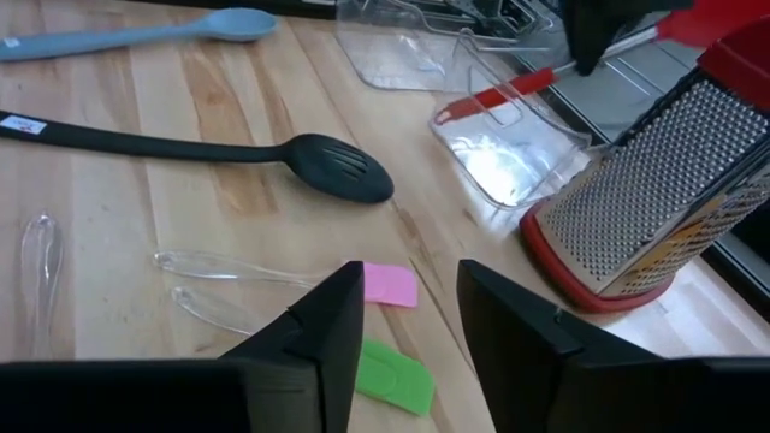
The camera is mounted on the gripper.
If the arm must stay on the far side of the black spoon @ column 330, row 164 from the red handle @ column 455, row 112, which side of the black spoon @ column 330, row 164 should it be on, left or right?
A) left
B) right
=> A) left
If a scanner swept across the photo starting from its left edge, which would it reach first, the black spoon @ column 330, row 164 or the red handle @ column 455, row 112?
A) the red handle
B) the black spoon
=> B) the black spoon
